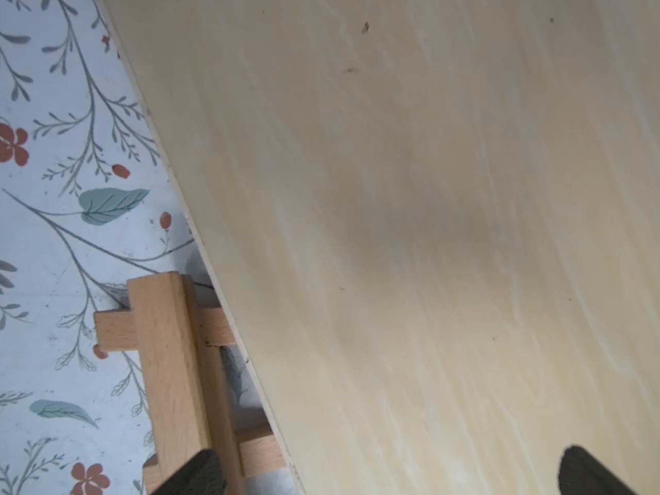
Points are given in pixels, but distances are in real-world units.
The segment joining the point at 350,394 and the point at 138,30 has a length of 7.0 inches.
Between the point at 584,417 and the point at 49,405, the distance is 10.7 inches.
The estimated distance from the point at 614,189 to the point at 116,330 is 10.1 inches.
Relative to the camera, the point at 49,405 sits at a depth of 7.9 inches.
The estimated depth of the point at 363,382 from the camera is 6.2 inches.
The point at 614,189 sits 6.4 inches from the camera.
